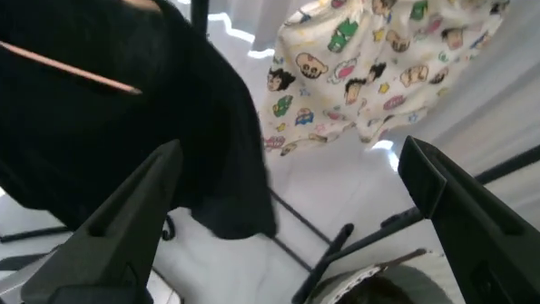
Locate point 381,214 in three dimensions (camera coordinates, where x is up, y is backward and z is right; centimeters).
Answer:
(-27.6, -128.6, 49.1)

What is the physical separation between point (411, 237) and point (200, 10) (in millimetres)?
1190

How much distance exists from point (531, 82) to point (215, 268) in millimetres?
1193

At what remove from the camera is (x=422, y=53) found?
1.724ft

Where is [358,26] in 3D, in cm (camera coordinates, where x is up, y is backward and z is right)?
(17.1, -39.9, 12.1)

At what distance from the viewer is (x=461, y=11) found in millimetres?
458

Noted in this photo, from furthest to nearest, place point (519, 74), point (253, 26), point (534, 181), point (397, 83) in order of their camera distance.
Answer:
point (253, 26) → point (534, 181) → point (519, 74) → point (397, 83)

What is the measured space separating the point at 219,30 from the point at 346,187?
1.076 meters

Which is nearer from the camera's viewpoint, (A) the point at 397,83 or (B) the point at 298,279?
(A) the point at 397,83

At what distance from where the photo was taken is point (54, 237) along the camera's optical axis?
95.5cm

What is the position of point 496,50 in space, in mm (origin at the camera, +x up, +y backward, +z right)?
(313, -891, 698)

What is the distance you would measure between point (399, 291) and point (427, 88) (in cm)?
76.1

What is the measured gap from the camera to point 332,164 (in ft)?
4.464

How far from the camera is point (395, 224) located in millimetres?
734

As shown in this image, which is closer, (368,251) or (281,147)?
(281,147)

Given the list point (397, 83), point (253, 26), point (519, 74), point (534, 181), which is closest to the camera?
point (397, 83)

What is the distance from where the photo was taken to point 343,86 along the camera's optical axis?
50.4 cm

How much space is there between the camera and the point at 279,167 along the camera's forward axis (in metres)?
1.305

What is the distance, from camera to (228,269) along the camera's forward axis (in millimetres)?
1055

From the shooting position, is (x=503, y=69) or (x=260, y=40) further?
(x=260, y=40)

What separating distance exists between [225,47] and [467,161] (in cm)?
126.9

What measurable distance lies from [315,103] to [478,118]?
83.8 cm

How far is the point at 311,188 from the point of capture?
128.7 cm
